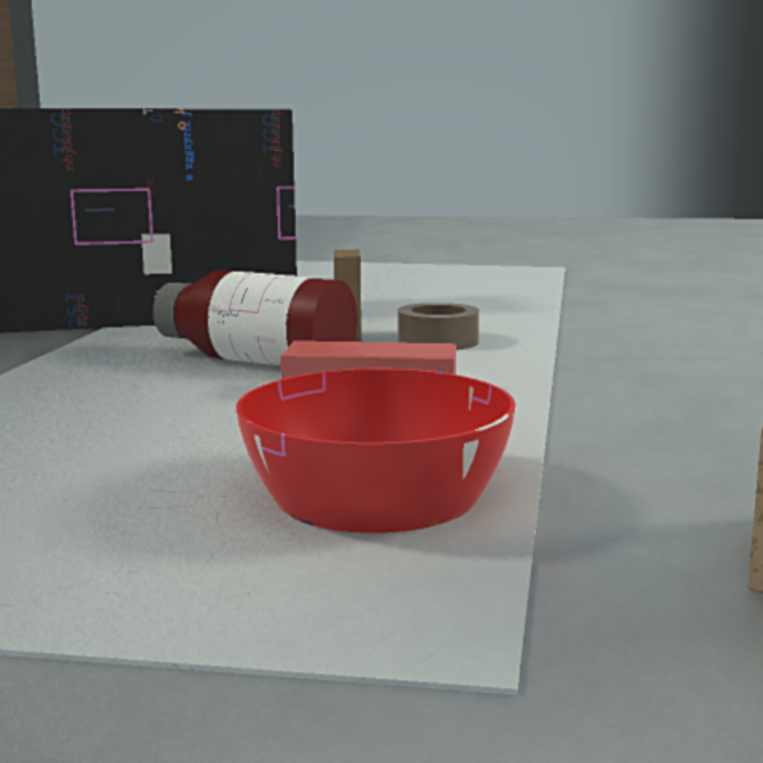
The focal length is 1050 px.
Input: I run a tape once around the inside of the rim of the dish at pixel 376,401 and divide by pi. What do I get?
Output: Roughly 9 cm
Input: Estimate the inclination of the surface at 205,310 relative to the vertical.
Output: Roughly 16 deg
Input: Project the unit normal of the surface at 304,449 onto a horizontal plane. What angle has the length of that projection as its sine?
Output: Roughly 84 deg
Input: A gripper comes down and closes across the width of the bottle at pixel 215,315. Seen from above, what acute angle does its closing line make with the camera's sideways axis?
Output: Roughly 63 deg
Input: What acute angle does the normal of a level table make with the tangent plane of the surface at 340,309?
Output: Roughly 0 deg
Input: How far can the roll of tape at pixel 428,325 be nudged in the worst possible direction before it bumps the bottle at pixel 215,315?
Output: Roughly 4 cm
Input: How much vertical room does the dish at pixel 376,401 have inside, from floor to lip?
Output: Roughly 3 cm
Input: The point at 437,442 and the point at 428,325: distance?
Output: Roughly 27 cm
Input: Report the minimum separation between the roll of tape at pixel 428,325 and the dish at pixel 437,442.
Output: Roughly 18 cm
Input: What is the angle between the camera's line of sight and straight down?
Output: Roughly 75 deg
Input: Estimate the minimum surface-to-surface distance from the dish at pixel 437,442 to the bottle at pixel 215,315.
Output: Roughly 12 cm
